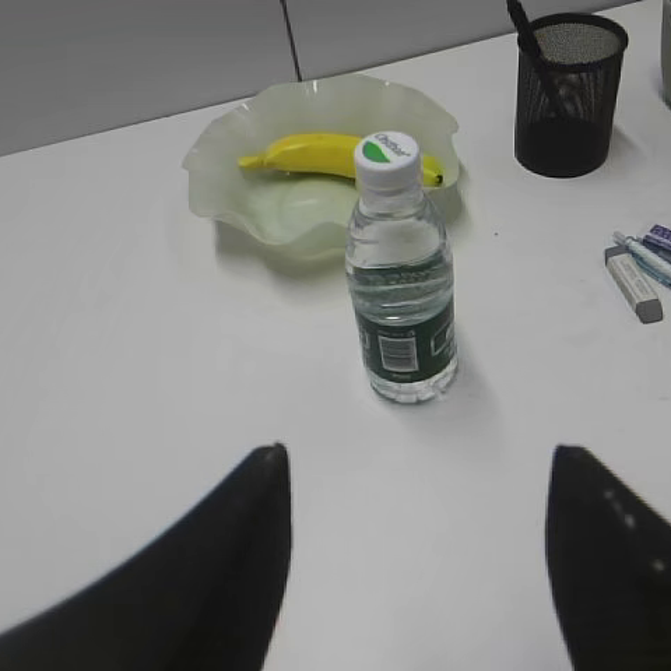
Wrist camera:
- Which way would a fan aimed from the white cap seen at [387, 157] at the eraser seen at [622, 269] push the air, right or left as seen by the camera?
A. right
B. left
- A
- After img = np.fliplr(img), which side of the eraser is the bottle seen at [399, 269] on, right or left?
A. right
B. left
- A
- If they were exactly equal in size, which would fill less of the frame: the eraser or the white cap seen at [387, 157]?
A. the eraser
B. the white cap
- A
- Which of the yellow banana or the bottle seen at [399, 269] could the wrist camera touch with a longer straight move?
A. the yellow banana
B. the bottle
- A
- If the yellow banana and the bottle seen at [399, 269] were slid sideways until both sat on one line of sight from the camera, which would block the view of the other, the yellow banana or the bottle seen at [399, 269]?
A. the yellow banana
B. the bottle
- B
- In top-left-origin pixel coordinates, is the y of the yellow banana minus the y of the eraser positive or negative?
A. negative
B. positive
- A
